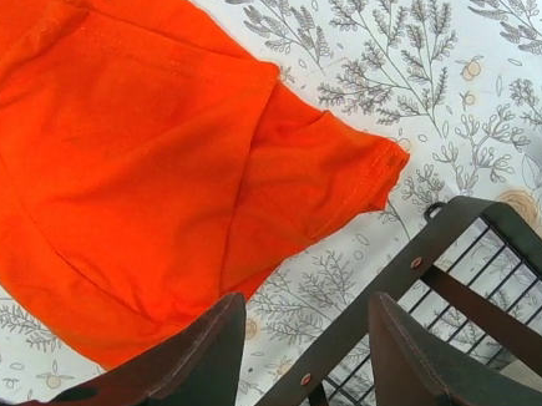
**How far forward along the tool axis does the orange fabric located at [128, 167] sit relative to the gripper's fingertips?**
14.4 centimetres

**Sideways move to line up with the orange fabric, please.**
11.0 centimetres left

